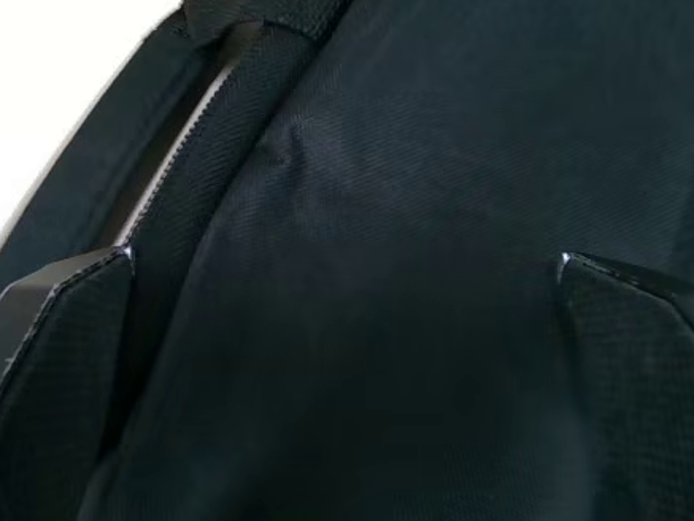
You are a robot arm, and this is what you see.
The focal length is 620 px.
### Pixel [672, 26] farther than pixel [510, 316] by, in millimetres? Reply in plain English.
By about 23 millimeters.

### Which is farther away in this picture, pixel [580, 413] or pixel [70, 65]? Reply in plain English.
Pixel [70, 65] is deeper.

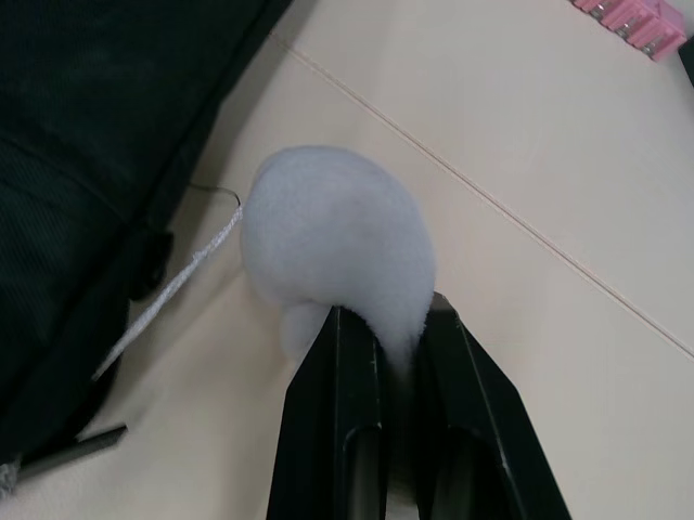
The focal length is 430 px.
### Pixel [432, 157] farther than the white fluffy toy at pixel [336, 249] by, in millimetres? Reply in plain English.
By about 108 millimeters.

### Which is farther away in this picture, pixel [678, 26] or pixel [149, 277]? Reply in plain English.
Pixel [678, 26] is deeper.

